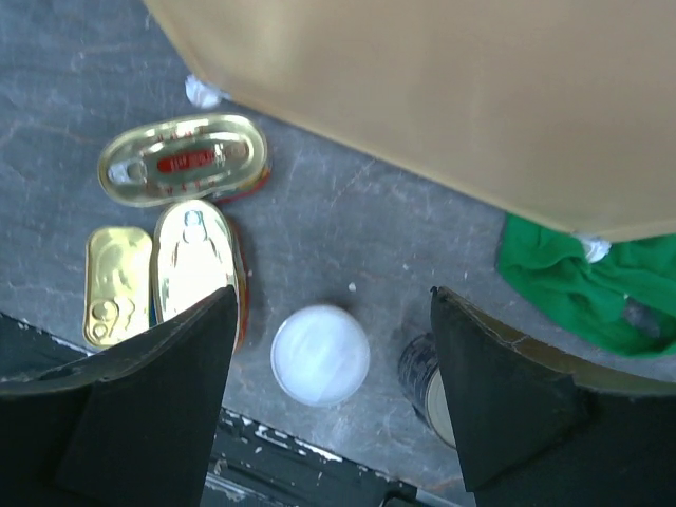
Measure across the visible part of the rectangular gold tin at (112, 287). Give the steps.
Actual span ≈ 5.2 cm
Edge pixels: (85, 286), (148, 289)
Apparent span = √((148 − 85)² + (289 − 286)²) = 63 px
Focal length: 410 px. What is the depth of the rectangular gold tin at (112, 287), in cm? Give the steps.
Distance from the camera = focal length × actual span ÷ apparent span = 410 × 5.2 ÷ 63 = 33.8 cm
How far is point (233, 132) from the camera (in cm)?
36.2
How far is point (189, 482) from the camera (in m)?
0.10
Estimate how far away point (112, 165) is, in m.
0.35
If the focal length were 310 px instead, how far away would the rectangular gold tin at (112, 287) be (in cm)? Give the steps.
Distance from the camera = focal length × actual span ÷ apparent span = 310 × 5.2 ÷ 63 = 25.6 cm
